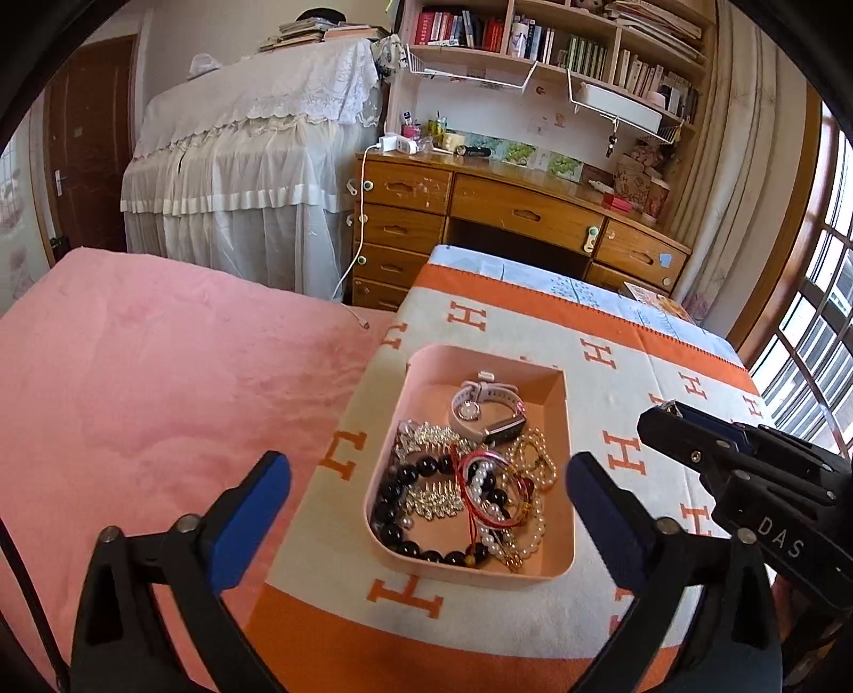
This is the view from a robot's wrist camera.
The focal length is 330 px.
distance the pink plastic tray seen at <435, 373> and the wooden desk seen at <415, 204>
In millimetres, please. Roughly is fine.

roughly 882mm

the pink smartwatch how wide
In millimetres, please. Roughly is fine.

roughly 65mm

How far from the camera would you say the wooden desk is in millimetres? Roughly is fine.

roughly 993mm

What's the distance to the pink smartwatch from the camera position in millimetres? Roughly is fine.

roughly 278mm

